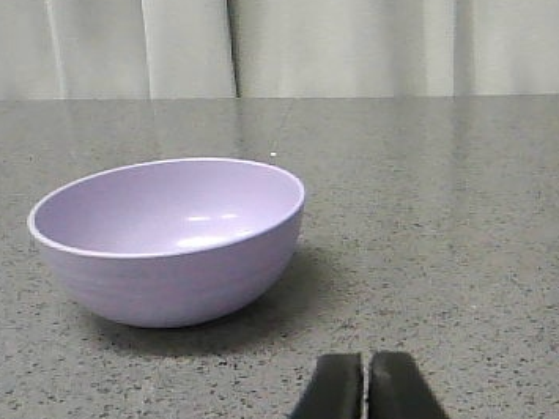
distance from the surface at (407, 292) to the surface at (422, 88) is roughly 0.469m
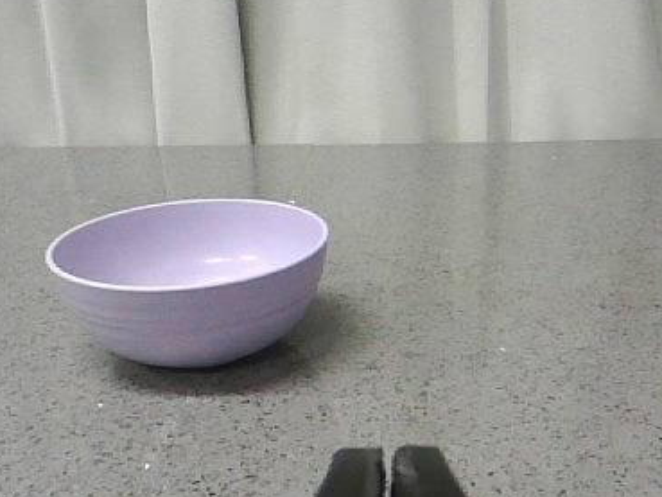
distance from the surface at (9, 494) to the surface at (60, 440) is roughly 0.038m
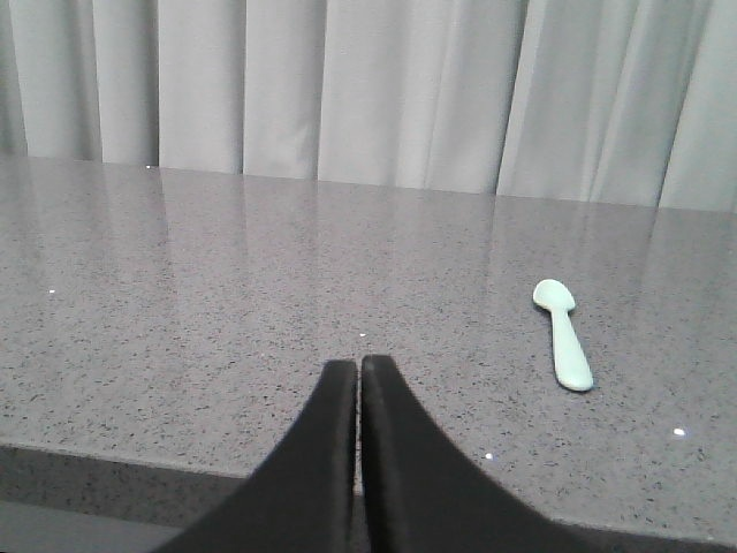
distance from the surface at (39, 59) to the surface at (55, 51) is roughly 0.028m
